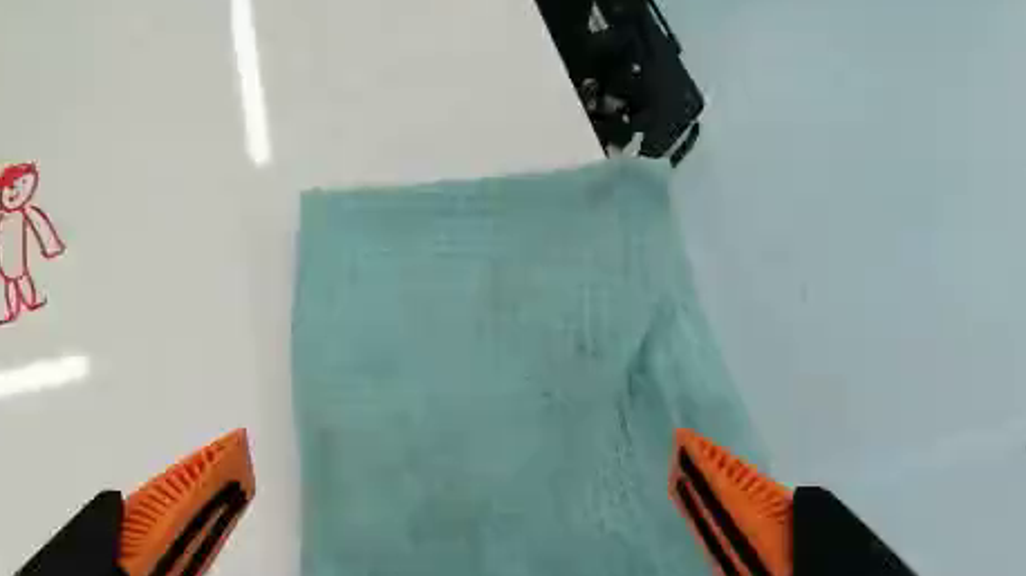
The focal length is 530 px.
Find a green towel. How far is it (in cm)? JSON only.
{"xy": [507, 352], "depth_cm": 23.6}
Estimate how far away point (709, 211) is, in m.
1.149
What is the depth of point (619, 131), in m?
1.060
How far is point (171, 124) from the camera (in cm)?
30.1
